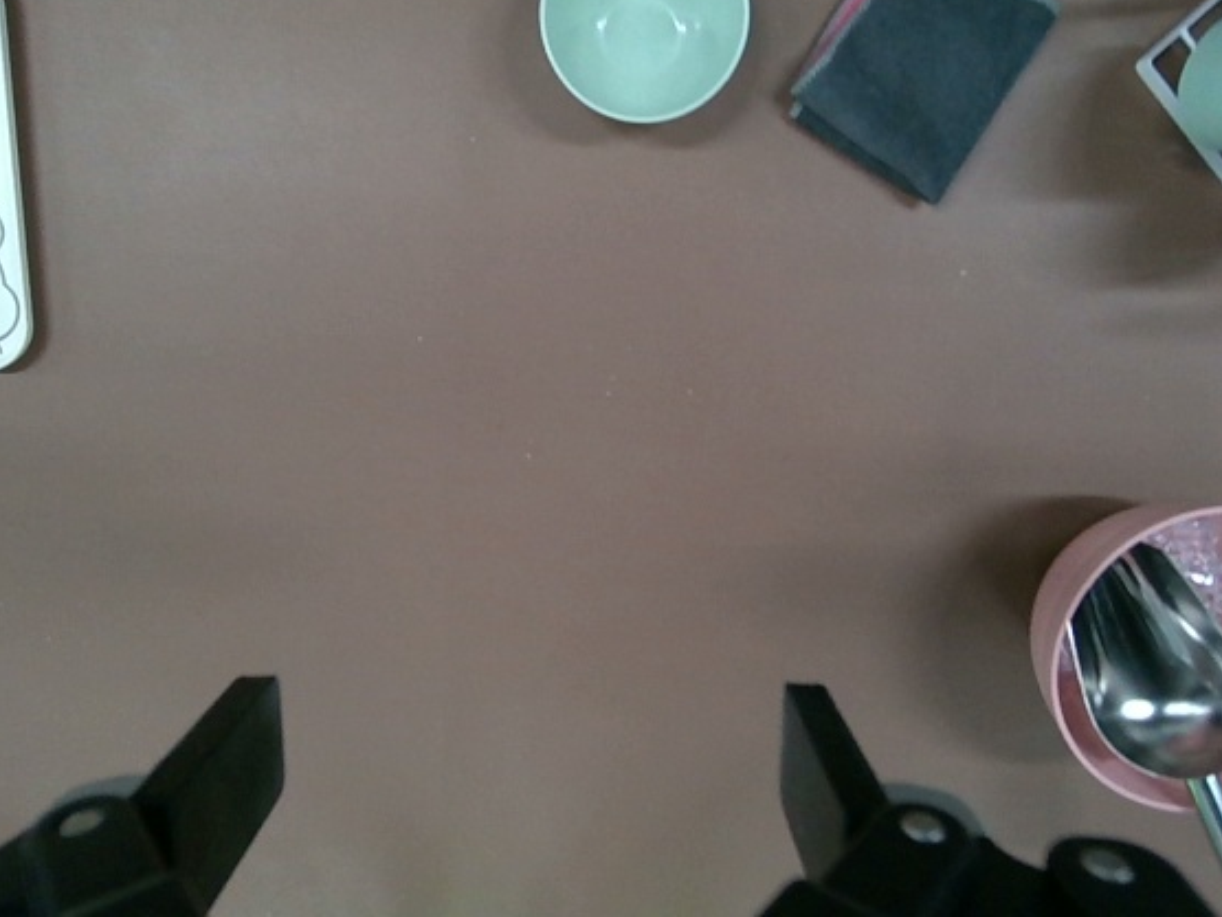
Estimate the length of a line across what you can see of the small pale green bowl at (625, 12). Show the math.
True span ≈ 12.2 cm
Edges: (539, 12), (748, 12)
Span in pixels = 748 - 539 = 209 px
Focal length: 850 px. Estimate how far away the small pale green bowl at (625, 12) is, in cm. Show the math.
Distance = focal length * true span / span in pixels = 850 * 12.2 / 209 = 49.6 cm
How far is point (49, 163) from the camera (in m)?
0.557
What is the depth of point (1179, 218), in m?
0.558
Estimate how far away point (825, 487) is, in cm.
59.1
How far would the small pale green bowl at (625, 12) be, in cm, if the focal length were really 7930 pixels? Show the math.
Distance = focal length * true span / span in pixels = 7930 * 12.2 / 209 = 462.9 cm
